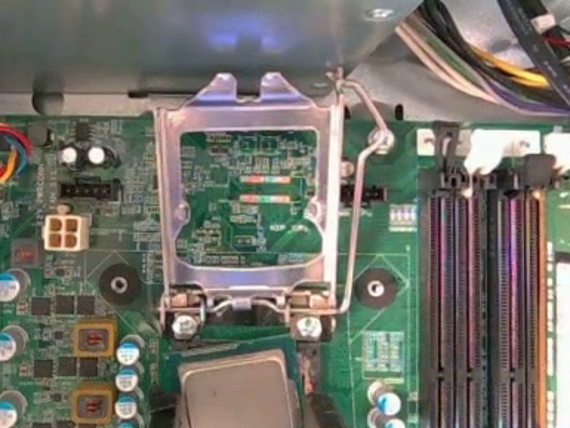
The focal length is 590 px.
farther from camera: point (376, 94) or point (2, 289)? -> point (376, 94)
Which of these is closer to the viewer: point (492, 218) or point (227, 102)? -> point (227, 102)
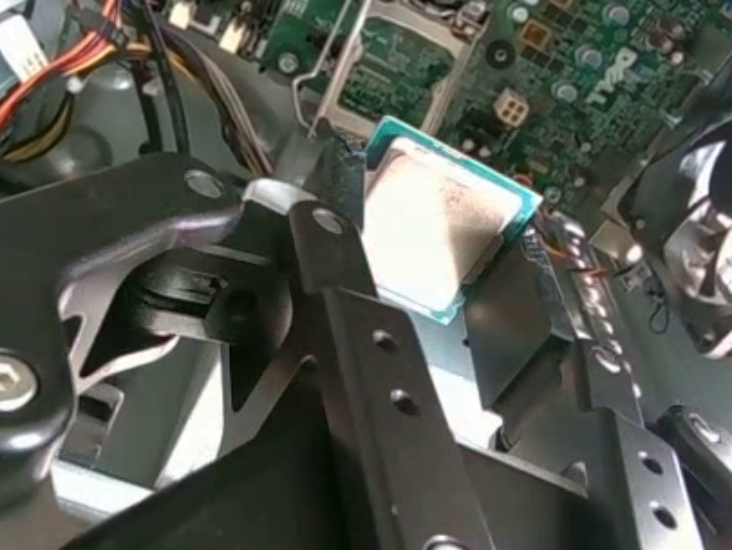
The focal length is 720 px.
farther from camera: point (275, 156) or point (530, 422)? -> point (275, 156)
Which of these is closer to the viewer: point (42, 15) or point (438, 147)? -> point (438, 147)
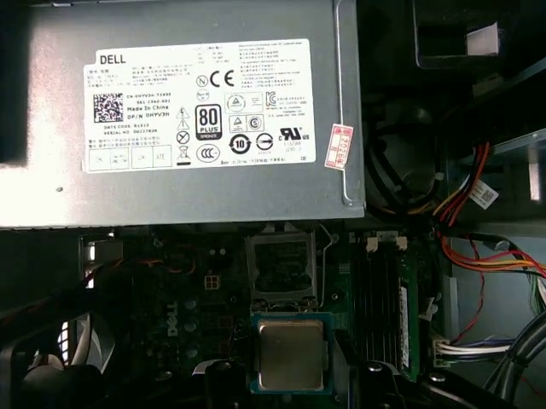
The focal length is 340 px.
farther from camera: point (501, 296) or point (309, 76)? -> point (501, 296)
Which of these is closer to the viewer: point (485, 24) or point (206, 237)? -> point (485, 24)
